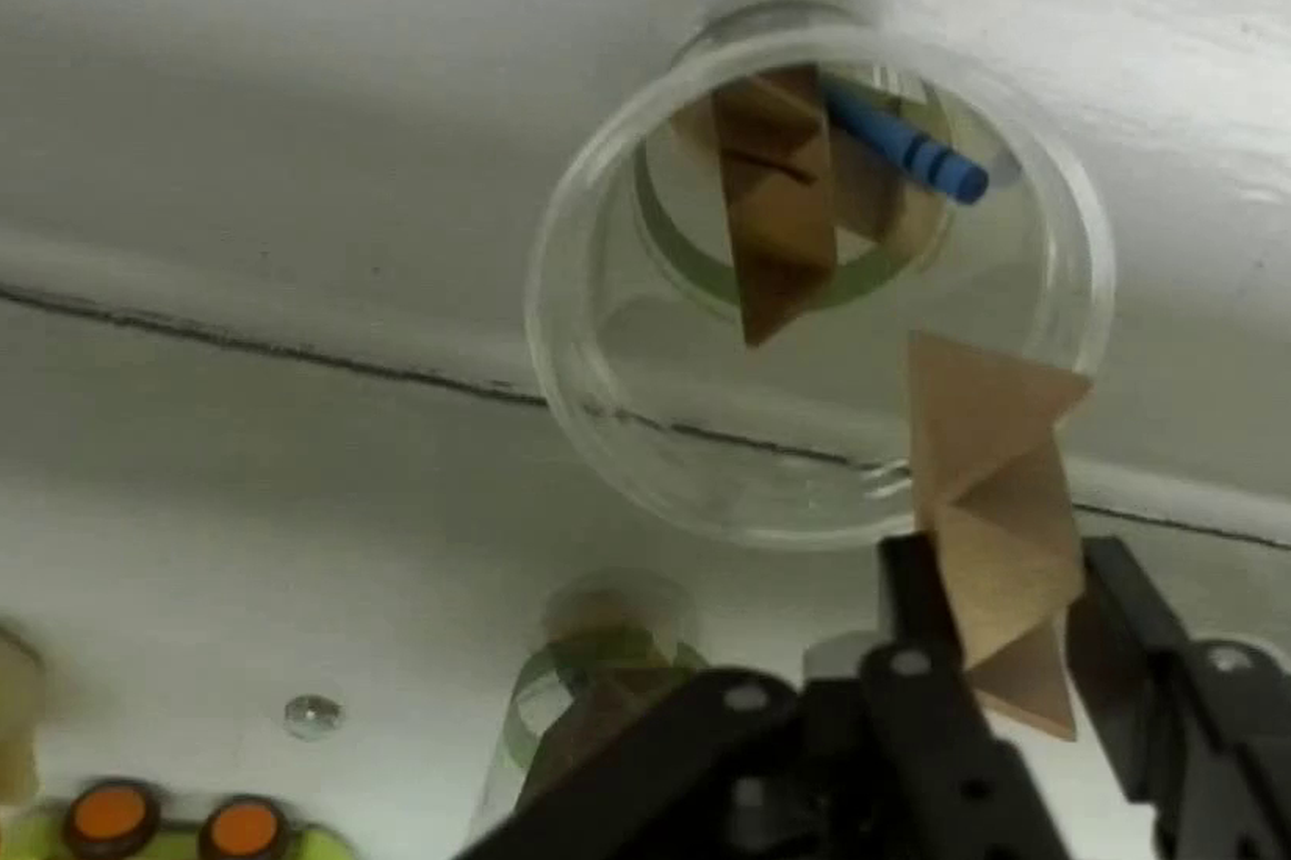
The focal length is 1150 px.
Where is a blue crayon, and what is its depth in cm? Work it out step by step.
Pixel: (905, 144)
Edges: (825, 98), (983, 196)
Apparent size = √((983 − 825)² + (196 − 98)²) = 186 px
True size ≈ 3.6 cm
Distance = focal length × true size ÷ apparent size = 1150 × 3.6 ÷ 186 = 22.3 cm
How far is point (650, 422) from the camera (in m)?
0.330
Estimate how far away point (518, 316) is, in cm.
30.7
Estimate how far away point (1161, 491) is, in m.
0.365
